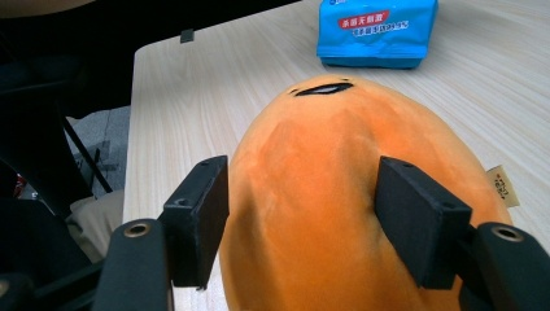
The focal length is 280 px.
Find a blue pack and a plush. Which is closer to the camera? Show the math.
Blue pack: at (375, 31), depth ≈ 28.2 cm
Plush: at (310, 258), depth ≈ 8.5 cm
Depths: 8.5 < 28.2
Answer: plush
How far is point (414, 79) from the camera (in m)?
0.288
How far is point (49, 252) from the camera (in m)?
0.260
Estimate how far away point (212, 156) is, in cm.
25.5
